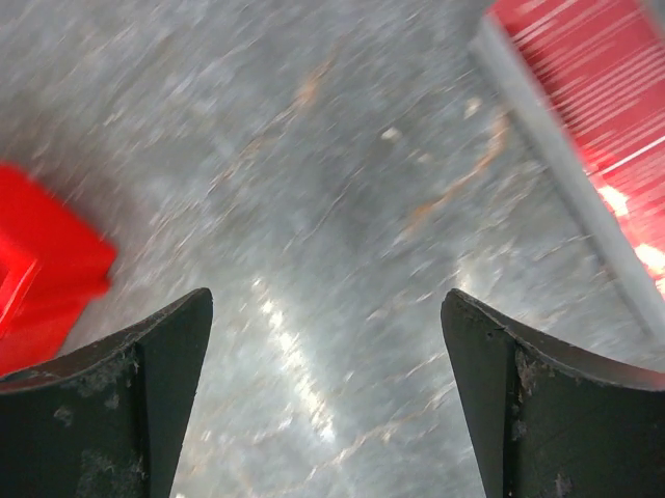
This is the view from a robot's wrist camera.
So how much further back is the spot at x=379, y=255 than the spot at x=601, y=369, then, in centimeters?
By about 17.1 cm.

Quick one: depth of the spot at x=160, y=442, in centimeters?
I'd say 10.5 cm.

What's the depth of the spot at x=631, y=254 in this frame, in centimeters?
It's 19.3 cm away.

